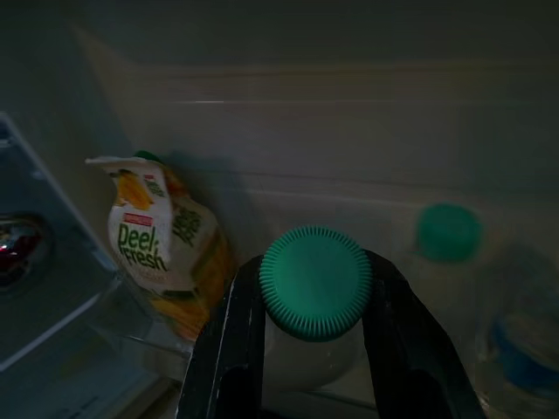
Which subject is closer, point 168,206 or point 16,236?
point 168,206

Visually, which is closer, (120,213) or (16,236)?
(120,213)

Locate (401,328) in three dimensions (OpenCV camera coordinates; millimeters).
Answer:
(26, 25, 72)

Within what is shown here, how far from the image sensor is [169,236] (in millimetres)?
269

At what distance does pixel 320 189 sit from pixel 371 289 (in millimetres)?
173

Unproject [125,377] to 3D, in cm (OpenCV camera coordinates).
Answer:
(-18.2, 20.6, 41.9)

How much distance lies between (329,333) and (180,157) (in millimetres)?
240

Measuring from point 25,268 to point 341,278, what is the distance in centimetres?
54.6

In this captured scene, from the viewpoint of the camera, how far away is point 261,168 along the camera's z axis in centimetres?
26.4

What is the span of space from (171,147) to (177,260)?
0.303ft

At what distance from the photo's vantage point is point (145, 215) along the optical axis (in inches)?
10.98

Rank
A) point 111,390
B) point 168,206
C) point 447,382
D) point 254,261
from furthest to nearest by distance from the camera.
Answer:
1. point 111,390
2. point 168,206
3. point 254,261
4. point 447,382

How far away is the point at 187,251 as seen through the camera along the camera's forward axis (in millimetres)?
285

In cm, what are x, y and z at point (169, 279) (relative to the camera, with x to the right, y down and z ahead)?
(-8.9, 6.1, 29.0)

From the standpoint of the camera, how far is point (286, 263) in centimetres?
8.7

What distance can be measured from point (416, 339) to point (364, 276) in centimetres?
1.9

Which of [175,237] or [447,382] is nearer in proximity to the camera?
[447,382]

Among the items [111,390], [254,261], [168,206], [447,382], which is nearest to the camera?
[447,382]

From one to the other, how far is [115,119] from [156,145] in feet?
0.128

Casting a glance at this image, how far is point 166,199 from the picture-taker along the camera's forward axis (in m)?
0.263

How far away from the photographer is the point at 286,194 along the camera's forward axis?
0.888ft

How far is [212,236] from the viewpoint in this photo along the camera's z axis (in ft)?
1.012

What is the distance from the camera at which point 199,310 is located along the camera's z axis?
1.047 feet
